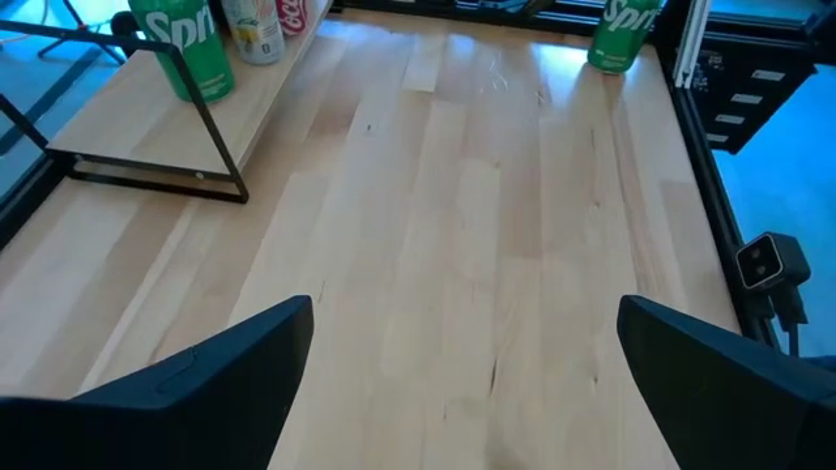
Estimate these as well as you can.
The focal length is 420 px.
> For the next grasp on the green can near (175,21), shift left or shift right?
[A] right
[B] left
B
> How far forward must the end effector still travel before its fingertips draw level with the green can near (175,21)?
[A] 52.7 inches
[B] 33.6 inches
[C] 13.7 inches
[D] 21.4 inches
C
